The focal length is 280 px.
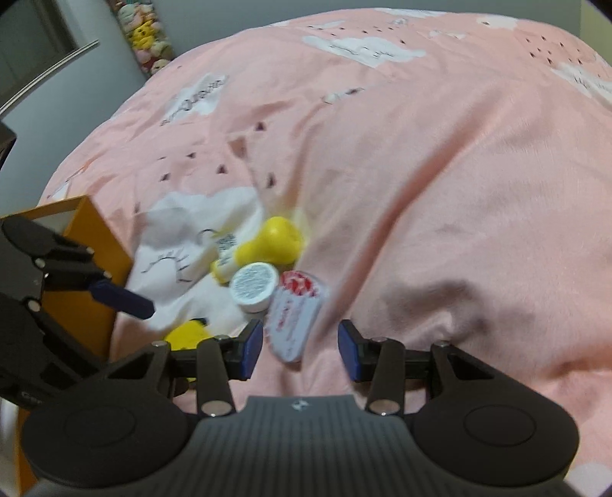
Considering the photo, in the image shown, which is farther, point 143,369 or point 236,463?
point 143,369

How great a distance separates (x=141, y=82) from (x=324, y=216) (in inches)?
84.20

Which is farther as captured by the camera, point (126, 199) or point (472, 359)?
point (126, 199)

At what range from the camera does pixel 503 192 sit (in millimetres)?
106

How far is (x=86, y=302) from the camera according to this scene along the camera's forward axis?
0.657ft

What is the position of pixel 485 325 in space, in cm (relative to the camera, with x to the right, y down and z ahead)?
(6.4, 2.4, 8.4)

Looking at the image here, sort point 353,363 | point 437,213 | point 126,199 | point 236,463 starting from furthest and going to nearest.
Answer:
point 126,199
point 437,213
point 353,363
point 236,463

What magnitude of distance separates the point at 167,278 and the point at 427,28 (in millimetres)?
823

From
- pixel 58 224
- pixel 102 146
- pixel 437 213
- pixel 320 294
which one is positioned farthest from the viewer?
pixel 102 146

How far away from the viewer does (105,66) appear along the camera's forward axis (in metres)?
1.18

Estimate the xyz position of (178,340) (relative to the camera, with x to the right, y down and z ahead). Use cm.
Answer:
(-10.1, 6.8, 21.1)

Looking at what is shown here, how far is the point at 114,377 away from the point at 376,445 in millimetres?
70

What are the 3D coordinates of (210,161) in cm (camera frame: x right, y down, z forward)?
(-10.1, -10.5, 29.1)

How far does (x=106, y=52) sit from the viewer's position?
3.736 feet

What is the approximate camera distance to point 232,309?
236 millimetres

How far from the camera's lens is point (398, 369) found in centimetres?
7.6

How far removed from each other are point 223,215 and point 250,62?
32.0cm

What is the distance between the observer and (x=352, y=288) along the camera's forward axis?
0.514 ft

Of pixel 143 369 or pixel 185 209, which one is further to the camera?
pixel 185 209

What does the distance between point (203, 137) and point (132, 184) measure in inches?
5.66

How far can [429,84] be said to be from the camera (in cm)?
16.7

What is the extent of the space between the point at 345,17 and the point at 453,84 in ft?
2.67

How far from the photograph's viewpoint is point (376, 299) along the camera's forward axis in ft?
0.43
